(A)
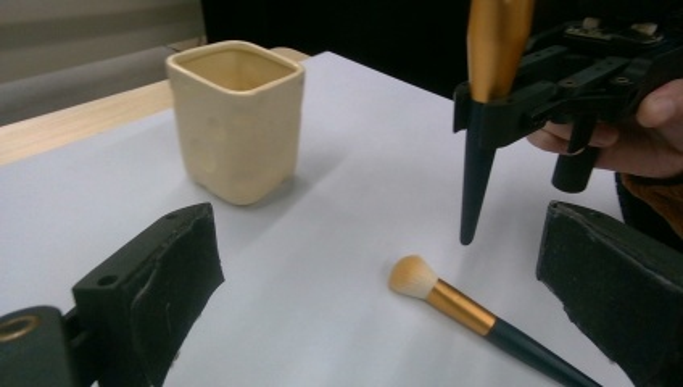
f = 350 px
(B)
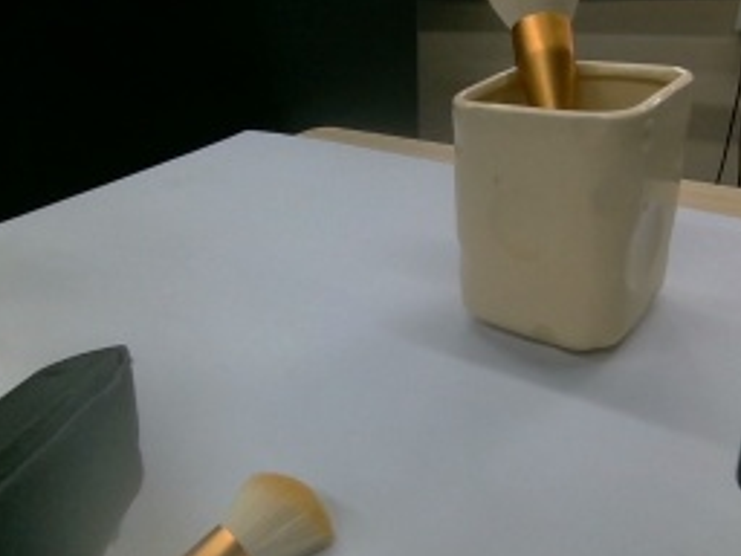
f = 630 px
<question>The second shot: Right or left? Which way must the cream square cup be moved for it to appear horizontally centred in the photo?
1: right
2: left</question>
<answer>2</answer>
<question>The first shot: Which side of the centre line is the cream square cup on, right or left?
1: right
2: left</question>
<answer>2</answer>
